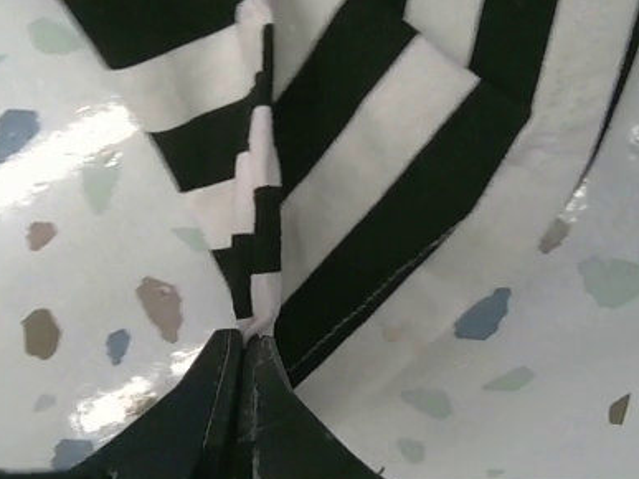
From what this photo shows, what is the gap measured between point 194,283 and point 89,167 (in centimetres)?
4.5

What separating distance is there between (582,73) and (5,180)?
165 mm

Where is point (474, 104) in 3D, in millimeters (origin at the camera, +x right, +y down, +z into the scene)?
(41, -35, 172)

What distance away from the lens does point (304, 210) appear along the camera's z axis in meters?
0.18

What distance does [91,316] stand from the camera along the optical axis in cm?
19.0

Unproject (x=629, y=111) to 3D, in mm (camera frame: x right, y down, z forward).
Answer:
(83, -34, 178)

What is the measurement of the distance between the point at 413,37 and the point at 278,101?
0.04m

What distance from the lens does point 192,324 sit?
0.19 metres

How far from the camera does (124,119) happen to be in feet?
0.59

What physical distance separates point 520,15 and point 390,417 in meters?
0.12

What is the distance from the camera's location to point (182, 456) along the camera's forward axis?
7.9cm

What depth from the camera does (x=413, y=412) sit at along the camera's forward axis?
0.635ft

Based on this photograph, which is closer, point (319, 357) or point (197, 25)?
point (197, 25)

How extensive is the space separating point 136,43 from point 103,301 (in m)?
0.08

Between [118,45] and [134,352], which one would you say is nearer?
[118,45]

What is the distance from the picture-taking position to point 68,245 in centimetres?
18.7

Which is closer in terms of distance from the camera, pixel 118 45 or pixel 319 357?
pixel 118 45

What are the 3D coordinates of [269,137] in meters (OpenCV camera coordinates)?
(-0.013, -0.026, 0.164)

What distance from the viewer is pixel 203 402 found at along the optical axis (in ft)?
0.33

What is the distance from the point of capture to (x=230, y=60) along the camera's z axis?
169 mm

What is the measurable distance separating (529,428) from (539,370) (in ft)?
0.06
